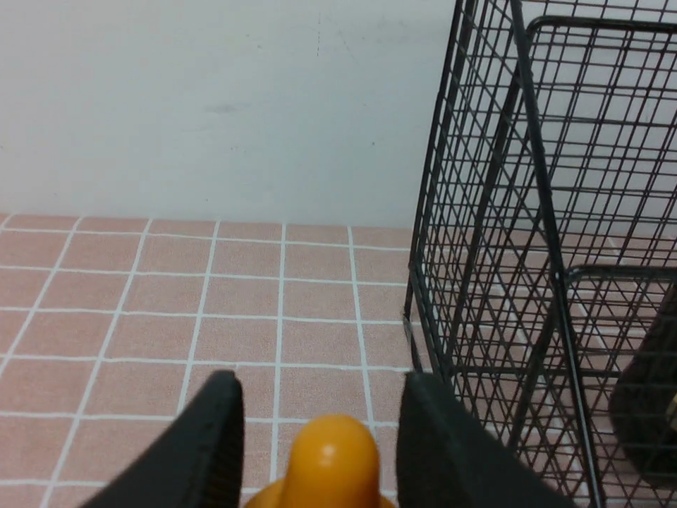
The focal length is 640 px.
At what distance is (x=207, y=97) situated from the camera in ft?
1.369

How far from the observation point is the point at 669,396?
0.776 ft

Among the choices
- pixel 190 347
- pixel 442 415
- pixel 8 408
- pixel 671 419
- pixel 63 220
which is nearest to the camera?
pixel 442 415

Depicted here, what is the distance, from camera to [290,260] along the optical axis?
46.5 cm

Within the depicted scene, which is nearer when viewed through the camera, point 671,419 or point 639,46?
point 671,419

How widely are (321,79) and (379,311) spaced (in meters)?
0.157

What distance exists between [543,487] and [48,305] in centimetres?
36.9

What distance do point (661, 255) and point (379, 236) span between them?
213mm

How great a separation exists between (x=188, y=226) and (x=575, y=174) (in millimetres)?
286

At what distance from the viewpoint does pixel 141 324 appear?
38.4 centimetres

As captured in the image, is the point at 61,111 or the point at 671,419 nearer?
the point at 671,419

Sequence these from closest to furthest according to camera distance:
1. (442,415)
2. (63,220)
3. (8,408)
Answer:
(442,415) → (8,408) → (63,220)

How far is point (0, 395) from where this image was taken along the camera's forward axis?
1.058 feet

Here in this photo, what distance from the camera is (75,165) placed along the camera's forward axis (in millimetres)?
443

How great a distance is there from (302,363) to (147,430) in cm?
9.9

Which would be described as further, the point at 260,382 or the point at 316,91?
the point at 316,91

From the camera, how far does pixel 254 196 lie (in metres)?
0.472

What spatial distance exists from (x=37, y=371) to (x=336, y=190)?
0.774 feet

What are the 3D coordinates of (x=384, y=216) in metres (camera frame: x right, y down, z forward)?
(0.035, -0.029, 0.492)

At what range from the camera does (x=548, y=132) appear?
1.412ft

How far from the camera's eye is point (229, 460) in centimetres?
10.1

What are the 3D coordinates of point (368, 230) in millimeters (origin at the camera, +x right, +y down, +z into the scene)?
(24, -19, 508)

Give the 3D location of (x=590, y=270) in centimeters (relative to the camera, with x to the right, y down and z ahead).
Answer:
(6.7, 0.4, 17.3)
